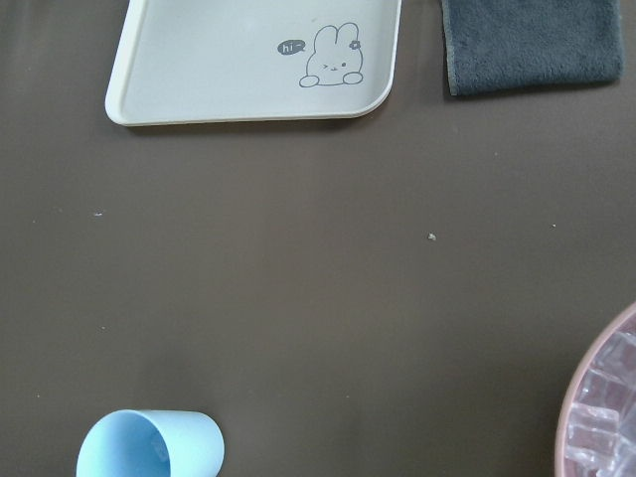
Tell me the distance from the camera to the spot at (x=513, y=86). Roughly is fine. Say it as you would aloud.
Fourteen inches
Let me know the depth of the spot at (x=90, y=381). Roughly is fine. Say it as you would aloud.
Seventeen inches
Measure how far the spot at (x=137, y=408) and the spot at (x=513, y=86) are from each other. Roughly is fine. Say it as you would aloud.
Sixteen inches
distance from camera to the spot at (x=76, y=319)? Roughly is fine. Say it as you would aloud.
Eighteen inches
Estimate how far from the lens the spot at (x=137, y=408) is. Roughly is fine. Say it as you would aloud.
Sixteen inches
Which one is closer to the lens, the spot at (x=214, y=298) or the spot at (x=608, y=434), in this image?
The spot at (x=608, y=434)
